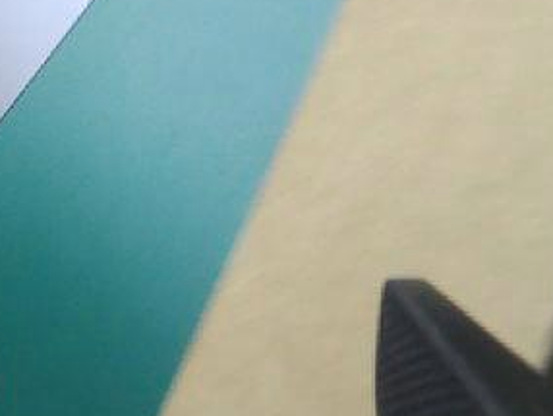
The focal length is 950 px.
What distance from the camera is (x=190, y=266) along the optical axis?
53.1 cm

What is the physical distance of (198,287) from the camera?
523 millimetres

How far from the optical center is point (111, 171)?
58.5 cm

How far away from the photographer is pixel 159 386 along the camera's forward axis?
514mm

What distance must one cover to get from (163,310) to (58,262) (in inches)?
3.49

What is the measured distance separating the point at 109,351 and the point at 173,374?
46mm

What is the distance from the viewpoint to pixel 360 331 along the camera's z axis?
20.5 cm

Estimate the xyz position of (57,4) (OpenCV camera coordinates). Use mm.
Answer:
(-443, -411, 1879)

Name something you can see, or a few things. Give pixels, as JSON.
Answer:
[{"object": "box", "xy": [463, 78]}]

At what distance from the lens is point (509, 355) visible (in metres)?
0.101

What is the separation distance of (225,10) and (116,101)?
0.091 meters

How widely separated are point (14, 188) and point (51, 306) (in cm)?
9.6

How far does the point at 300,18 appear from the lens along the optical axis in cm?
55.5

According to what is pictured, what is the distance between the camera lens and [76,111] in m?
0.621

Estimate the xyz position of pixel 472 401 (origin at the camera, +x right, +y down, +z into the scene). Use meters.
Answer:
(0.017, 0.017, 0.092)
